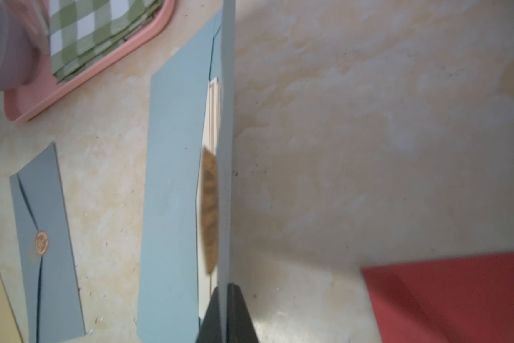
Checking the pink tray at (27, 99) against the round gold seal at (41, 242), the one nearer my gripper is the round gold seal.
